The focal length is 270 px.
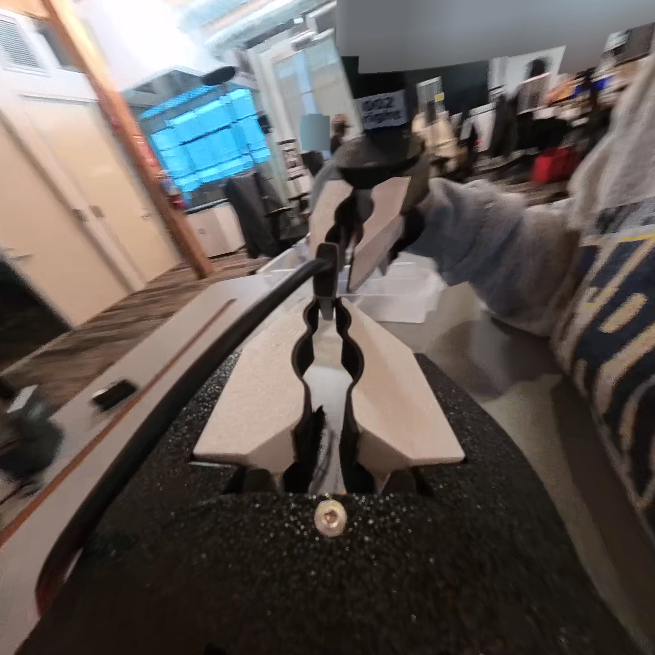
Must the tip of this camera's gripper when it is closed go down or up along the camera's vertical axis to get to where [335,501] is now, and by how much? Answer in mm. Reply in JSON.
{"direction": "down", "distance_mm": 48}

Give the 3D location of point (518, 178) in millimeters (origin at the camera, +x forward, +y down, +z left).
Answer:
(3571, -1935, -2476)

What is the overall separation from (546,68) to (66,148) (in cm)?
595.1

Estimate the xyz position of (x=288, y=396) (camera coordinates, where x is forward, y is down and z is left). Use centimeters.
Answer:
(7.9, 2.0, 1.1)

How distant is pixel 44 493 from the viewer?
32.7 centimetres

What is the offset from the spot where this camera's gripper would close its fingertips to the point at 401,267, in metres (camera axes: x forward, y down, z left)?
(0.209, -0.064, -0.097)

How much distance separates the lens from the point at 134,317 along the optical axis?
3138 millimetres

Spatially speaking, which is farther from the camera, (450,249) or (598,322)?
(450,249)

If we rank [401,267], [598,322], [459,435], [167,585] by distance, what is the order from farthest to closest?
[401,267]
[598,322]
[459,435]
[167,585]

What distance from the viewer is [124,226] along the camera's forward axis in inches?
161.42

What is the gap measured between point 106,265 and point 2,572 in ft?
15.168

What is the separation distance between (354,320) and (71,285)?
4597 millimetres

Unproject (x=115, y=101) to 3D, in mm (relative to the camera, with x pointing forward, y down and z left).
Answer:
(2749, -2261, 2124)

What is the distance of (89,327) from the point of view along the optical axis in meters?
3.310

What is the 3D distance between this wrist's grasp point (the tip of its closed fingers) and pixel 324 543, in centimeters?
11.8

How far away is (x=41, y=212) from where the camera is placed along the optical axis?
3.196 m

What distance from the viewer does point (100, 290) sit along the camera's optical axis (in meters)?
3.711

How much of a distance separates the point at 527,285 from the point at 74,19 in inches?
169.09

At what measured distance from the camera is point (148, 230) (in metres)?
4.497

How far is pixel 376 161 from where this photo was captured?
0.709 feet

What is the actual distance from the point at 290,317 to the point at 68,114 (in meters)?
5.532

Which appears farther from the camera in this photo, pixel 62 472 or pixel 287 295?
pixel 62 472

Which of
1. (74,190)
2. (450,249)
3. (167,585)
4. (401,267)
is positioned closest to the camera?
(167,585)

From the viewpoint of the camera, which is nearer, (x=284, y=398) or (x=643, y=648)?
(x=284, y=398)

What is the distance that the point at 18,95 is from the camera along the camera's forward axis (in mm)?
3084

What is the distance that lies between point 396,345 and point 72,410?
0.602 metres

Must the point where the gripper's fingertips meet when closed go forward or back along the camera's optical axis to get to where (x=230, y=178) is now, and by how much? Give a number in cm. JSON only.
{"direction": "forward", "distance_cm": 188.3}
